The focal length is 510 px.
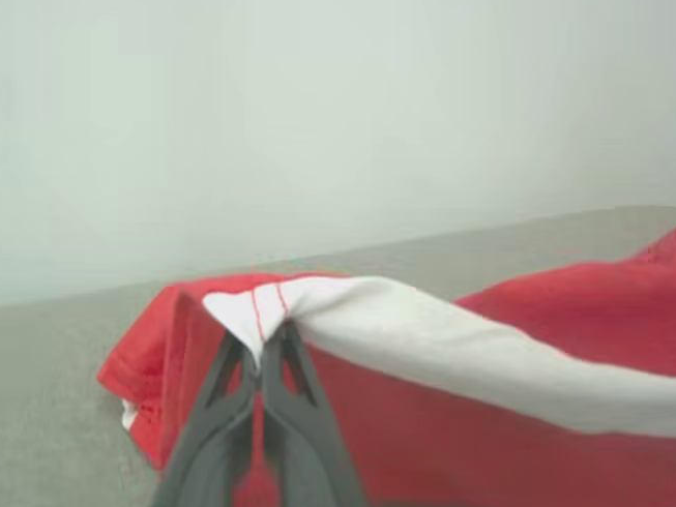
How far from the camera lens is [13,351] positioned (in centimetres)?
27.1

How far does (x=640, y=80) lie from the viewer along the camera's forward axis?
79.2 cm

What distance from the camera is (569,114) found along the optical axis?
29.79 inches

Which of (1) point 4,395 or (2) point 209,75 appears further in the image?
(2) point 209,75

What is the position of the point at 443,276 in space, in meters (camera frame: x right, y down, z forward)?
(0.089, 0.022, 0.448)

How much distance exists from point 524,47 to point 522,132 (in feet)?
0.352

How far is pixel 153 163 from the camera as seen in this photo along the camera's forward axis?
1.707 feet

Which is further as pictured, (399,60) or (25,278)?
(399,60)

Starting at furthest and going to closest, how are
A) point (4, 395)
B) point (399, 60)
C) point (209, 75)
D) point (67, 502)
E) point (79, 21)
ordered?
point (399, 60) > point (209, 75) > point (79, 21) > point (4, 395) > point (67, 502)

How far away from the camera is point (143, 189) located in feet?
1.722

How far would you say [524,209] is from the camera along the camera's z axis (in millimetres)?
789

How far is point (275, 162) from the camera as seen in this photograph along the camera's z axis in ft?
1.922

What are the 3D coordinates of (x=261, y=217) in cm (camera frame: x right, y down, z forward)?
(-9.4, -4.3, 60.2)

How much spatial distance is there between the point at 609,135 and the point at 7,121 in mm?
791

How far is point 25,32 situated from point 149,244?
23.6cm

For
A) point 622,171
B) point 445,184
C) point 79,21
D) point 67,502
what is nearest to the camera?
point 67,502

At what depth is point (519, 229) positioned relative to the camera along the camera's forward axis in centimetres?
57.2

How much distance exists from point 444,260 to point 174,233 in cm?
29.7

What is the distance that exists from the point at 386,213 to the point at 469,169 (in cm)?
12.9

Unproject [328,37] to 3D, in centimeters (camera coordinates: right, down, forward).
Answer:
(-1.3, -22.8, 56.2)

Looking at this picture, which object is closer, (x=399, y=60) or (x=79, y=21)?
(x=79, y=21)

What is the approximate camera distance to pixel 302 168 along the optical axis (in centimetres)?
60.4

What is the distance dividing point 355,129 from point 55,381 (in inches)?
18.12
